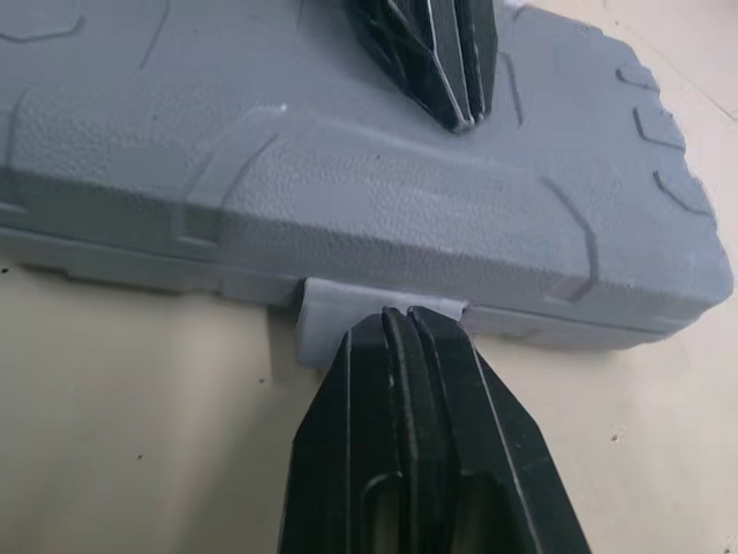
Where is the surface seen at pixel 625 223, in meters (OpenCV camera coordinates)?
(0.063, -0.014, 0.110)

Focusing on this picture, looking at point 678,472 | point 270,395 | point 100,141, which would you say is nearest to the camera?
point 100,141

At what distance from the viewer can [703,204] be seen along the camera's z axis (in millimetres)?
123

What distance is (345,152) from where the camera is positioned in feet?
0.308

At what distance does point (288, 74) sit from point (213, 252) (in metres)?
0.044

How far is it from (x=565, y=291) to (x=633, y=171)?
0.046m

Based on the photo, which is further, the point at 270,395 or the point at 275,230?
the point at 270,395

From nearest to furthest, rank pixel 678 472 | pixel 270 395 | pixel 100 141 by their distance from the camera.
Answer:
pixel 100 141 < pixel 270 395 < pixel 678 472

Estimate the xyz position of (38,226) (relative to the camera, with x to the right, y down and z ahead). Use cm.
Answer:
(-6.2, -1.0, 8.5)

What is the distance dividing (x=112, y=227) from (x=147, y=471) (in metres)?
0.049

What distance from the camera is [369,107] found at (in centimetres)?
10.4

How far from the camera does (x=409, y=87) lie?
4.39 inches

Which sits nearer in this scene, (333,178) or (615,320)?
(333,178)

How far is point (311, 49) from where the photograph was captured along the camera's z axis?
0.109 m

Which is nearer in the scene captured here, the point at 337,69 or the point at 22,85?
the point at 22,85

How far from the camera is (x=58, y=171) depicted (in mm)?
76

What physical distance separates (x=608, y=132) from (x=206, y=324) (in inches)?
4.81

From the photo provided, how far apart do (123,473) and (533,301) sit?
0.094 metres

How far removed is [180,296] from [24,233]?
0.032 m

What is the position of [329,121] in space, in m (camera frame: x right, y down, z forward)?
(-0.008, -0.034, 0.097)

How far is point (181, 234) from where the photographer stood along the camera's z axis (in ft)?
0.279

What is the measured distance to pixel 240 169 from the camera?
0.277 feet

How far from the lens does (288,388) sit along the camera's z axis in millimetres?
108
